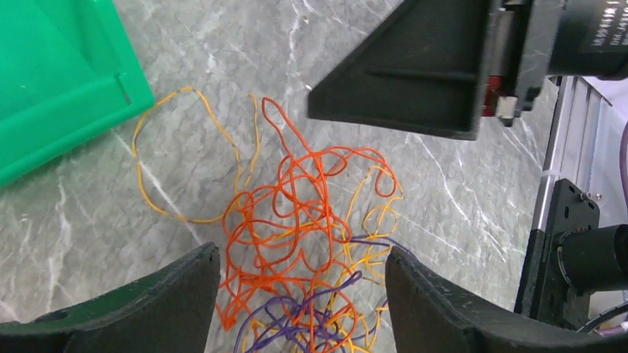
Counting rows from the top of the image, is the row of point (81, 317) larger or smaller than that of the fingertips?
Larger.

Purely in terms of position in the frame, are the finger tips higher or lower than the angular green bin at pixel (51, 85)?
Lower.

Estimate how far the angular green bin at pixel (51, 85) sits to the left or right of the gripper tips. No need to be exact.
Left by 17 cm.

